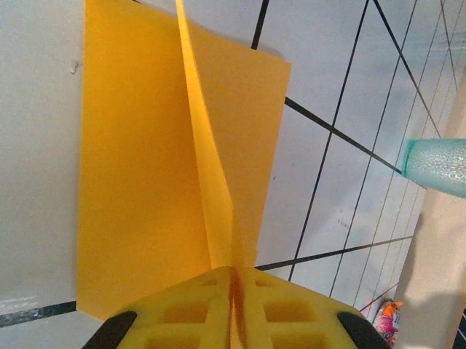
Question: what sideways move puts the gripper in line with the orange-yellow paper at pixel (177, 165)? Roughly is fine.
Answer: Left by 2 cm.

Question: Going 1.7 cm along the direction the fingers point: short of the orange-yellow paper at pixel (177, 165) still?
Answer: Yes.

